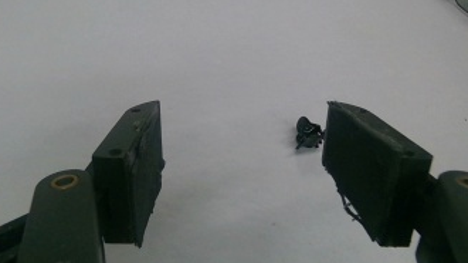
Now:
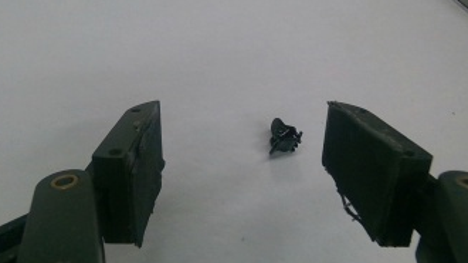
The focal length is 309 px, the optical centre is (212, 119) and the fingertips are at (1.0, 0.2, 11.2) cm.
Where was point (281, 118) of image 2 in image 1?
[306, 116]
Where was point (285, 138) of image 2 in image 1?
[311, 135]
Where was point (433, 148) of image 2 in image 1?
[443, 151]
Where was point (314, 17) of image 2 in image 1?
[327, 25]
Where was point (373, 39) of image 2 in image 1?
[386, 47]
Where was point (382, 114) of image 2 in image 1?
[395, 117]
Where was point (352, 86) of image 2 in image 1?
[365, 89]
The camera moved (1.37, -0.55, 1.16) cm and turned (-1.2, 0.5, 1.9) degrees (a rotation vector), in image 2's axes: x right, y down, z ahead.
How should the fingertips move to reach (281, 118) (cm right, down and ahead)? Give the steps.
Match in image 1: (306, 116)
Lens distortion: small
Without the rotation = (306, 116) rotated by (1.2, -0.5, -1.9) degrees = (303, 106)
Parallax in x = 303 - 281 = 22 px
Pixels from centre = 303 - 212 = 91 px
Depth = (focal length * move right - pixels from centre * move ahead) / parallax = (309 * 1.37 - 91 * 1.16) / 22 = (423.33 - 105.56) / 22 = 317.77 / 22 = 14.4 cm
Right of the camera = (x - centre x) * depth / focal length = (281 - 212) * 14.4 / 309 = 3.2 cm
Down from the camera = (y - centre y) * depth / focal length = (118 - 119) * 14.4 / 309 = 0.0 cm
From the fingertips = (right, down, depth) - fingertips = (3.2, 0.0, 14.4) - (1.0, 0.2, 11.2) = (2.2, -0.2, 3.2) cm
Between the fingers? no
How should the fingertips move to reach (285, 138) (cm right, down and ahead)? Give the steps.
Match in image 1: (311, 135)
Lens distortion: small
Without the rotation = (311, 135) rotated by (1.2, -0.5, -1.9) degrees = (308, 125)
Parallax in x = 308 - 285 = 23 px
Pixels from centre = 308 - 212 = 96 px
Depth = (focal length * move right - pixels from centre * move ahead) / parallax = (309 * 1.37 - 96 * 1.16) / 23 = (423.33 - 111.36) / 23 = 311.97 / 23 = 13.6 cm
Right of the camera = (x - centre x) * depth / focal length = (285 - 212) * 13.6 / 309 = 3.2 cm
Down from the camera = (y - centre y) * depth / focal length = (138 - 119) * 13.6 / 309 = 0.8 cm
From the fingertips = (right, down, depth) - fingertips = (3.2, 0.8, 13.6) - (1.0, 0.2, 11.2) = (2.2, 0.6, 2.4) cm
Between the fingers? no
